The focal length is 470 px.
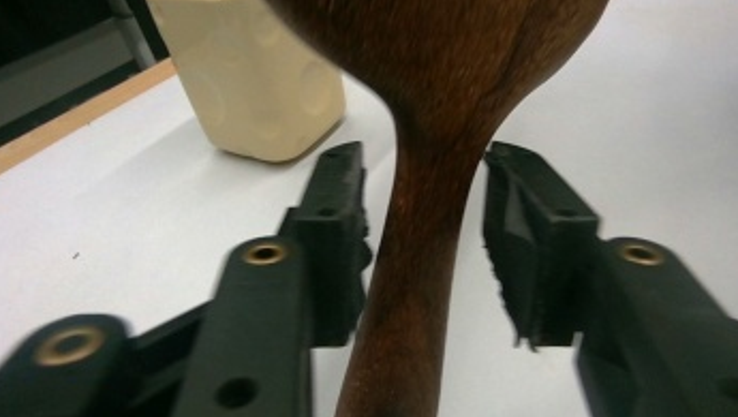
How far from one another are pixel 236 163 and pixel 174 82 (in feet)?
0.598

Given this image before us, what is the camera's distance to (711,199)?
0.756 ft

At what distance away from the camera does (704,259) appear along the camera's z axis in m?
0.204

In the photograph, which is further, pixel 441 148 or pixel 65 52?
pixel 65 52

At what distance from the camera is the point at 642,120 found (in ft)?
0.950

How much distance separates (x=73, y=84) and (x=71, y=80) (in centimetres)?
1.5

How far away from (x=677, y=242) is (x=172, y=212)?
0.918 ft

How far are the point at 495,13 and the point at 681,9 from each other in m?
0.444

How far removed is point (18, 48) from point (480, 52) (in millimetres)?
1958

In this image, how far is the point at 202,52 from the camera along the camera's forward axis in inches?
10.48

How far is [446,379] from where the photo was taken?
0.182 meters

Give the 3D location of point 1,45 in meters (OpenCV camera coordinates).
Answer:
(-1.198, -0.531, 1.563)

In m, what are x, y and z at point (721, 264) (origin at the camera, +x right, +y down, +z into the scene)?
(0.160, 0.025, 0.201)

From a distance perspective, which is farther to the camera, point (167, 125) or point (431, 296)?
point (167, 125)

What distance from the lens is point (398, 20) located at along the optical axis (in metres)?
0.078

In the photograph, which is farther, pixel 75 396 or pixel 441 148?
pixel 441 148

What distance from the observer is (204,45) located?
0.861 ft

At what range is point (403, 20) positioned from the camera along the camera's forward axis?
0.078 m

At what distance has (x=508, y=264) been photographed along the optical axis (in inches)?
3.74

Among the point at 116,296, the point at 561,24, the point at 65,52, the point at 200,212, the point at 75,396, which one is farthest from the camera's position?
the point at 65,52

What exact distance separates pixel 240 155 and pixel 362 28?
0.265 meters

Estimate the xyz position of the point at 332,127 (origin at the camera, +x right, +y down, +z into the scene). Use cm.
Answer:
(-2.6, -5.9, 33.8)

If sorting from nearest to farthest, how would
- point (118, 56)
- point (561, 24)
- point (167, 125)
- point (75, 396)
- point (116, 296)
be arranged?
1. point (75, 396)
2. point (561, 24)
3. point (116, 296)
4. point (167, 125)
5. point (118, 56)
